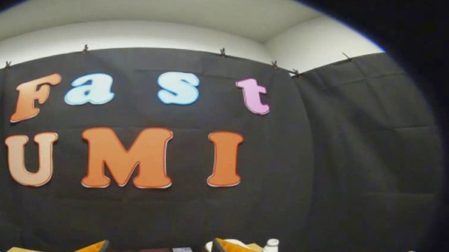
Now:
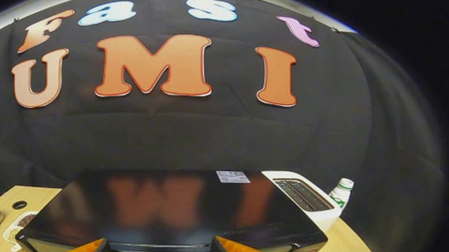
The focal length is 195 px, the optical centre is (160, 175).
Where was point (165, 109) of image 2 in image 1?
[135, 199]
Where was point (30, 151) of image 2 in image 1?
[22, 220]
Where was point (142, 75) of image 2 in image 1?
[118, 170]
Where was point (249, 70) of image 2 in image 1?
[202, 158]
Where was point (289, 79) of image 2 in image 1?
[235, 160]
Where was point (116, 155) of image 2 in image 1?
[97, 231]
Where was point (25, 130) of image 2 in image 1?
[18, 202]
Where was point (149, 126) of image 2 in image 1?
[123, 209]
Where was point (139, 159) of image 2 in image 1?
[116, 235]
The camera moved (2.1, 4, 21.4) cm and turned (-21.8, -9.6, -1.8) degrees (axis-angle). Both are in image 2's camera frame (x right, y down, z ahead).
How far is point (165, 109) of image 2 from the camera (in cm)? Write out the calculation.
In image 1: (135, 199)
Lens distortion: too large to triangulate
Depth: about 63.7 cm
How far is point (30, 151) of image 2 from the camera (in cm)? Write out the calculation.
In image 1: (22, 220)
Lens distortion: too large to triangulate
Depth: about 77.3 cm
